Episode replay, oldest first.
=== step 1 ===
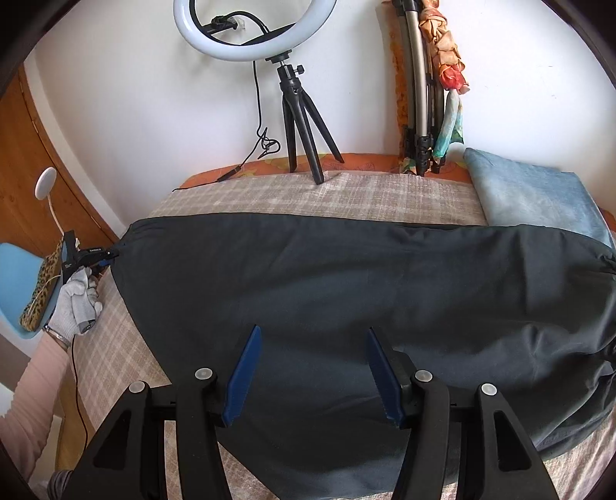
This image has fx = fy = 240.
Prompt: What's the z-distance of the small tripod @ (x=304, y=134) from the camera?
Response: Along the camera's viewing axis, the small tripod @ (x=304, y=134) is 32.5 cm out.

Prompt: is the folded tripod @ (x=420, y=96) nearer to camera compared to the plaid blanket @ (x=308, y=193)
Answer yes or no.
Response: yes

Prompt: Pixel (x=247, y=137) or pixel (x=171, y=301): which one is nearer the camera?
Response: From the camera's viewpoint, the closer of pixel (x=247, y=137) and pixel (x=171, y=301) is pixel (x=171, y=301).

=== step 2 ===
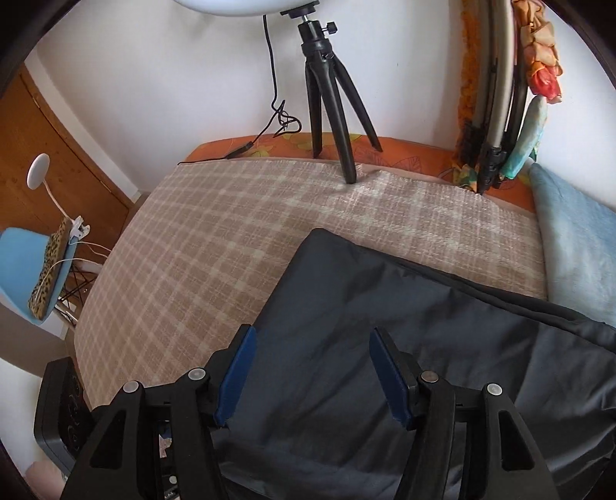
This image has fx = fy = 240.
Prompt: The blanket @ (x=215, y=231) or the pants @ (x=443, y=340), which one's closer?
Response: Of the pants @ (x=443, y=340) and the blanket @ (x=215, y=231), the camera is closer to the pants.

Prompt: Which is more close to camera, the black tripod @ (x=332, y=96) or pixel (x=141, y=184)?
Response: Of the black tripod @ (x=332, y=96) and pixel (x=141, y=184), the one in front from the camera's view is the black tripod @ (x=332, y=96).

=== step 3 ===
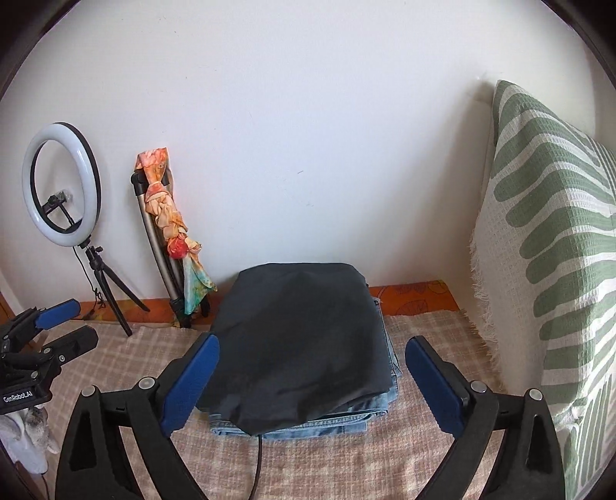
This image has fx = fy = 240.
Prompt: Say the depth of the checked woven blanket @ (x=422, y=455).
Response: Measured from the camera, the checked woven blanket @ (x=422, y=455) is 19.6 cm away.

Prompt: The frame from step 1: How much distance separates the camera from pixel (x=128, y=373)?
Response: The image puts pixel (x=128, y=373) at a depth of 22.7 cm.

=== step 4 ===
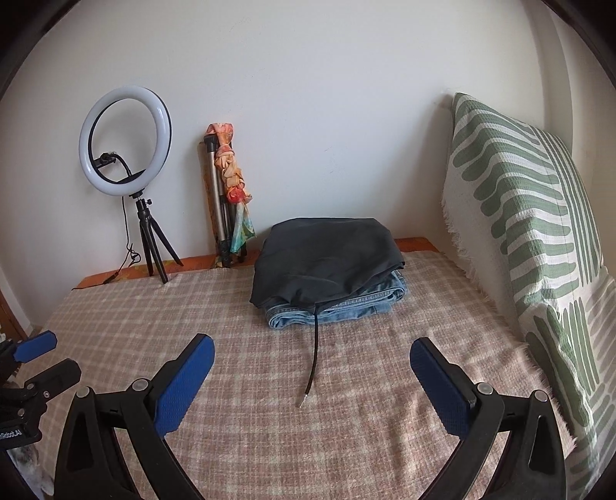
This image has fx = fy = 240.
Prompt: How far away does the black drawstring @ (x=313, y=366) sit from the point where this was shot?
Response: The distance from the camera to the black drawstring @ (x=313, y=366) is 29.8 cm.

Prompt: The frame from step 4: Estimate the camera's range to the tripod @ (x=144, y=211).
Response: The range from the camera to the tripod @ (x=144, y=211) is 43.3 cm.

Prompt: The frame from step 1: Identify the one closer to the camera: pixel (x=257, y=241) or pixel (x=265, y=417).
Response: From the camera's viewpoint, the closer of pixel (x=257, y=241) and pixel (x=265, y=417) is pixel (x=265, y=417).

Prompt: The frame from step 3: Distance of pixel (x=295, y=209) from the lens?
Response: Measured from the camera, pixel (x=295, y=209) is 36.9 cm away.

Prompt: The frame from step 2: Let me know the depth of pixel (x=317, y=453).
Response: Seen from the camera, pixel (x=317, y=453) lies at a depth of 14.2 cm.

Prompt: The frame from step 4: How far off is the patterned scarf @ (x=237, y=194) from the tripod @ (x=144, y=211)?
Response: The segment joining the tripod @ (x=144, y=211) and the patterned scarf @ (x=237, y=194) has a length of 23.4 cm.

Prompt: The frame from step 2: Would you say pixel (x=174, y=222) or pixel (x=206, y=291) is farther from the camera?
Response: Ranking pixel (x=174, y=222) and pixel (x=206, y=291) by depth, the farther comes out as pixel (x=174, y=222).

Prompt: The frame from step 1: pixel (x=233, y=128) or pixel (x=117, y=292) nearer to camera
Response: Pixel (x=233, y=128) and pixel (x=117, y=292) differ in depth, and the closer of them is pixel (x=117, y=292).

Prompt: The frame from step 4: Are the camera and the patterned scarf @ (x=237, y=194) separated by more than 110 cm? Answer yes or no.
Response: no

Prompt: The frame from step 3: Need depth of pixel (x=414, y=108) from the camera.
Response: The depth of pixel (x=414, y=108) is 26.7 cm.

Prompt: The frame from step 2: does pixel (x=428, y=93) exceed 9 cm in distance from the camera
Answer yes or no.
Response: yes

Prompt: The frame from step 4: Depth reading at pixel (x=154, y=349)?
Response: The distance between the lens and pixel (x=154, y=349) is 32.0 cm.

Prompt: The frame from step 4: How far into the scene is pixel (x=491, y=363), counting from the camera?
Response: The scene depth at pixel (x=491, y=363) is 25.8 cm.

